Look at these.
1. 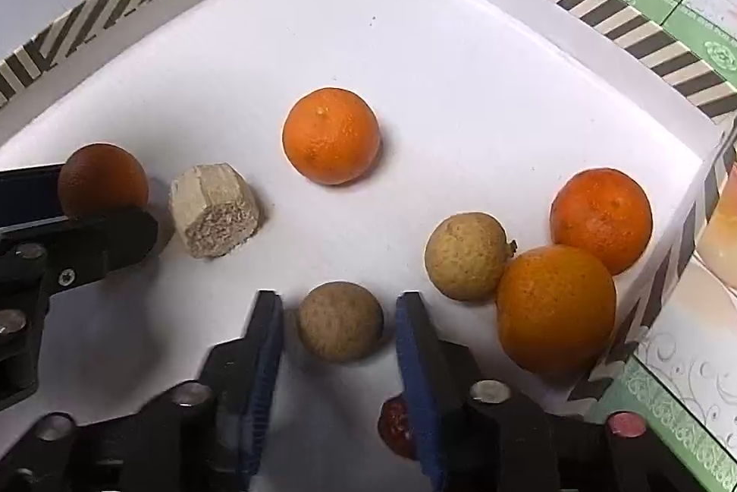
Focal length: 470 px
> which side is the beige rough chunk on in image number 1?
left
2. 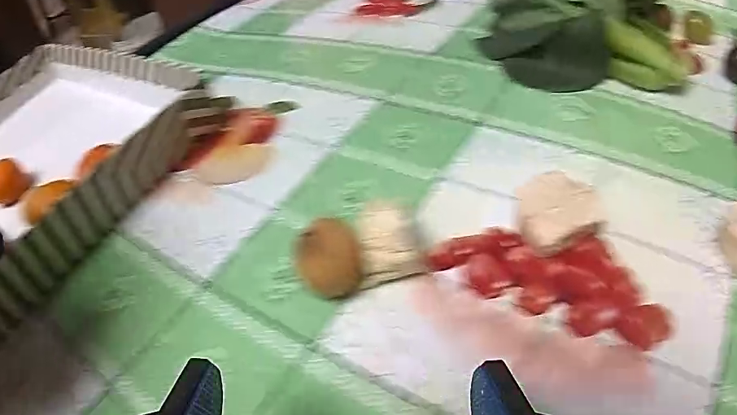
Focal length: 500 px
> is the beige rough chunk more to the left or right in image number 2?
right
